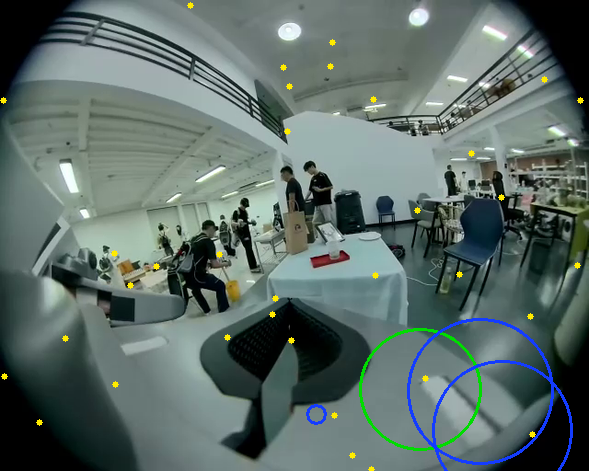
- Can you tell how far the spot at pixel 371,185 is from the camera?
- Approx. 3.08 meters.
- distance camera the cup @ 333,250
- Approx. 0.69 meters.
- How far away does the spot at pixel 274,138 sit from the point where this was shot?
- Approx. 2.97 meters.
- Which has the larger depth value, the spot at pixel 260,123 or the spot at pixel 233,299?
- The spot at pixel 260,123.
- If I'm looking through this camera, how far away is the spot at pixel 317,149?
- Approx. 3.33 meters.
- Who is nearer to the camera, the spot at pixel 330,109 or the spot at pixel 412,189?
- The spot at pixel 412,189.
